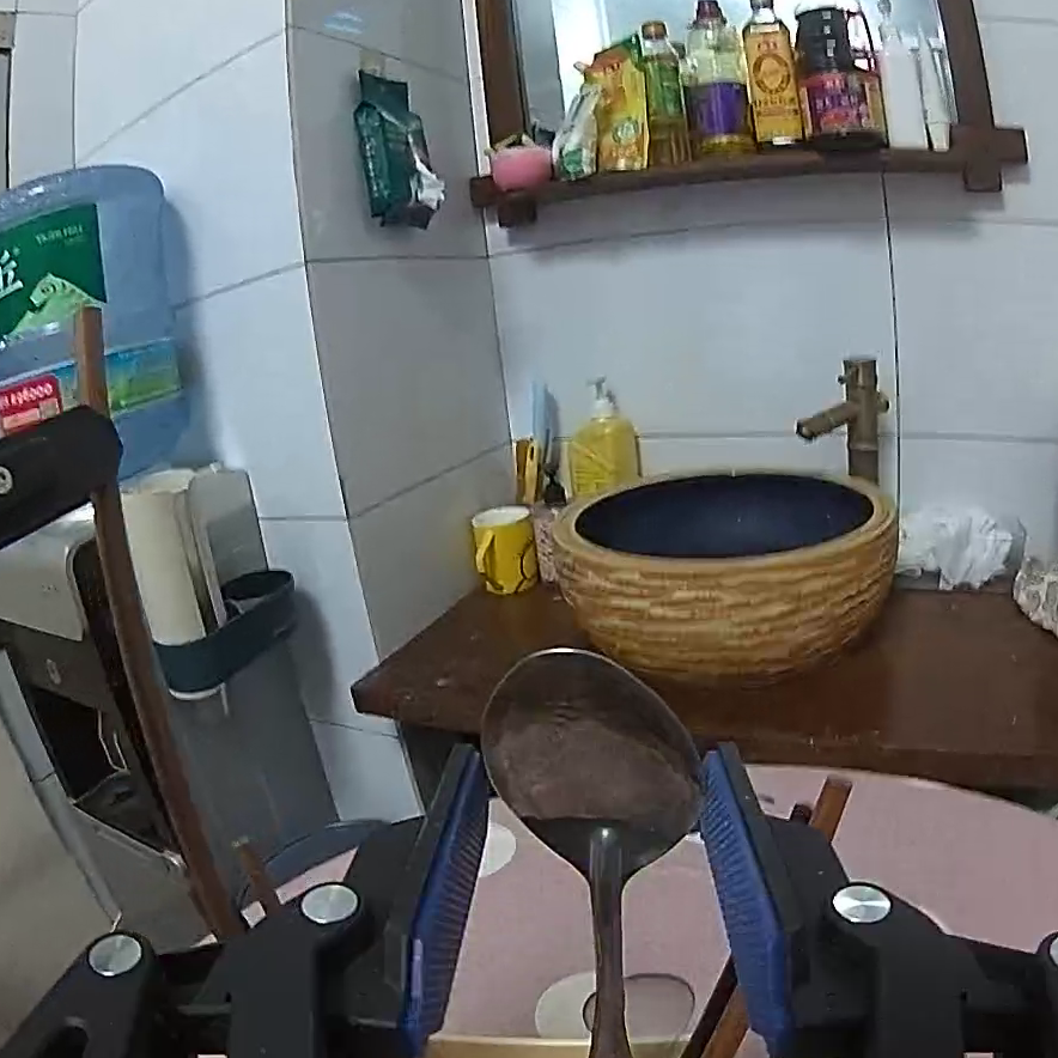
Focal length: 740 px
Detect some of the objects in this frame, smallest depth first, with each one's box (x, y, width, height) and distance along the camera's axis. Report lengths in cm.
bronze faucet: [796, 357, 94, 128]; 84.6 cm
yellow mug: [470, 506, 69, 90]; 100.8 cm
yellow pump bottle: [567, 378, 73, 120]; 101.7 cm

